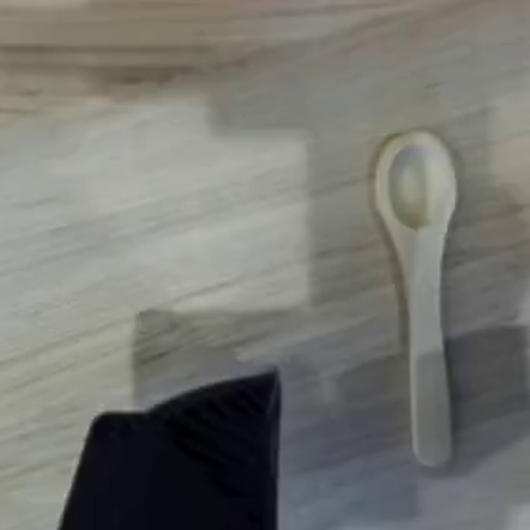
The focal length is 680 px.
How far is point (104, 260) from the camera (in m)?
0.22
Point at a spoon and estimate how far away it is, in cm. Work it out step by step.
Position in the image: (412, 173)
Endpoints: (415, 132), (415, 453)
Span in the image = 453 − 132 = 321 px
Physical span ≈ 10.7 cm
Depth = focal length × physical span / span in the image = 680 × 10.7 / 321 = 22.7 cm
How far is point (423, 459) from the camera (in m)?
0.24
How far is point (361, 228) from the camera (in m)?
0.22
